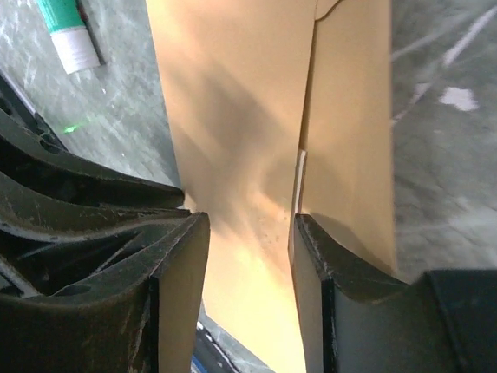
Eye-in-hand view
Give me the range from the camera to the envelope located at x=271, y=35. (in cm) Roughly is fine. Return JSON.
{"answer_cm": 13}
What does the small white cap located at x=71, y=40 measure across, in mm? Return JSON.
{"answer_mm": 20}
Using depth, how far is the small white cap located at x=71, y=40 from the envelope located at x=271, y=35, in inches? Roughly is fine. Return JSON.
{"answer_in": 5}
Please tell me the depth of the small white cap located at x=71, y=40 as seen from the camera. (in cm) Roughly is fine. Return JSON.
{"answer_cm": 21}
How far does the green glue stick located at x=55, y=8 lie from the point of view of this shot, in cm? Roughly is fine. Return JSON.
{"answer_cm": 20}
